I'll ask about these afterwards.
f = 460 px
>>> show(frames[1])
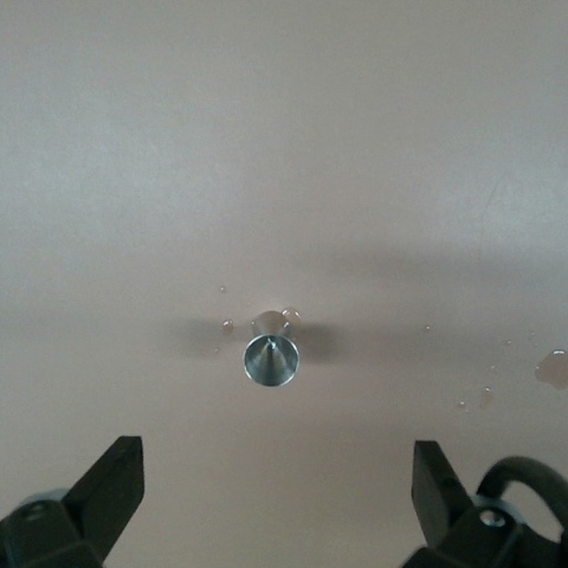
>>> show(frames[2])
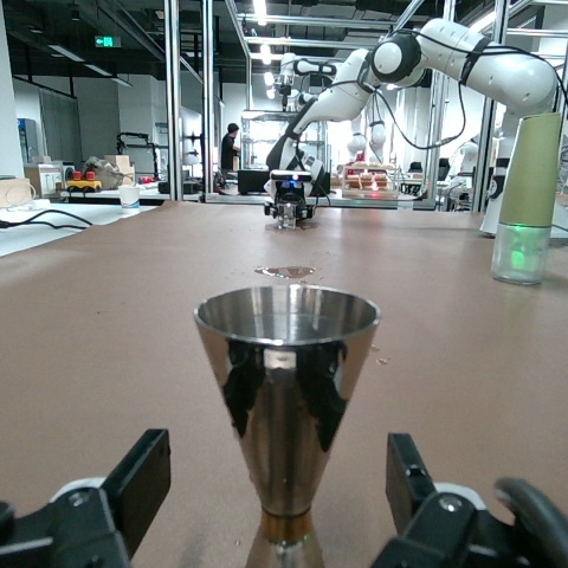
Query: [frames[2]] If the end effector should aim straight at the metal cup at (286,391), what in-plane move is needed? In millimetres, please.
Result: Just 6 mm to the right and 44 mm up.
